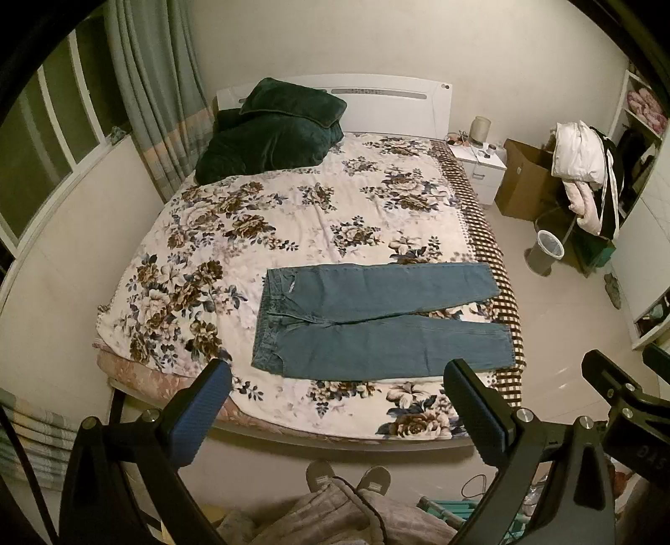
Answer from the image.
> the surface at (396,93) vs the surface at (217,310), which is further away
The surface at (396,93), it's more distant.
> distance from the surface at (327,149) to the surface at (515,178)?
It comes to 151 centimeters.
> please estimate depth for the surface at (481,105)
About 140 centimeters.
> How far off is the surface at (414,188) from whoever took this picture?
Approximately 123 centimeters.
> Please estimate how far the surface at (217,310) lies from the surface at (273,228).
That's roughly 44 centimeters.
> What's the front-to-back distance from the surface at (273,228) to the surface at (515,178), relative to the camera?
It's 46 centimeters farther away.
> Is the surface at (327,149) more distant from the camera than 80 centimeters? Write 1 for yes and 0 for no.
1
